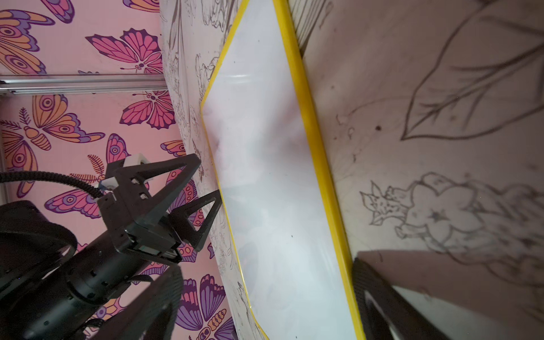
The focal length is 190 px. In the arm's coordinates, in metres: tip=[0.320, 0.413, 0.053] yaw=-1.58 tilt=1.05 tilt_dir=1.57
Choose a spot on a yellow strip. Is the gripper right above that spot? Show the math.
Yellow strip: pixel (331, 207)
Spot straight below the gripper: (325, 244)
Error right in the picture ~ 0.001 m
Error up in the picture ~ 0.025 m
Picture right, in the arm's axes = (cos(yaw), sin(yaw)) = (cos(-1.58), sin(-1.58)) = (-0.009, -1.000)
Picture up, in the arm's axes = (-sin(yaw), cos(yaw)) = (1.000, -0.009)
Move = error right * picture right + error up * picture up = 0.001 * (-0.009, -1.000) + 0.025 * (1.000, -0.009) = (0.025, -0.001) m
New position = tip + move = (0.320, 0.413) + (0.025, -0.001) = (0.345, 0.412) m
Length of the move = sqrt(0.025**2 + (-0.001)**2) = 0.025 m
Lined up (within 0.02 m)? 0.025 >= 0.02, so no
